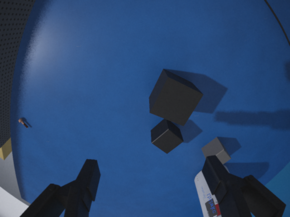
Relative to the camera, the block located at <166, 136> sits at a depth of 18.5 cm.
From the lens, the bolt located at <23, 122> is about 21.0 cm away.
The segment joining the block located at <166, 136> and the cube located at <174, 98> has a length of 5.8 cm.
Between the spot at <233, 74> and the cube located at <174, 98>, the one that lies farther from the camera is the spot at <233, 74>.
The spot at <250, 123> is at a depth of 21.4 cm.
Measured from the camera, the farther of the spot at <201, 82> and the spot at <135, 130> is the spot at <135, 130>.
